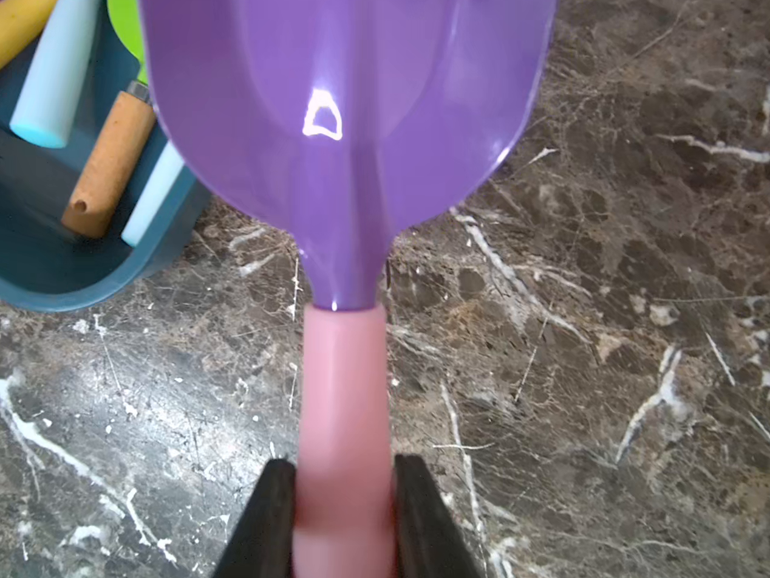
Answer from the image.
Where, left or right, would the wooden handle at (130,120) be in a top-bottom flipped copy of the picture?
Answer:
Left.
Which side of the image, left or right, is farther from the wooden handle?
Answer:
Right.
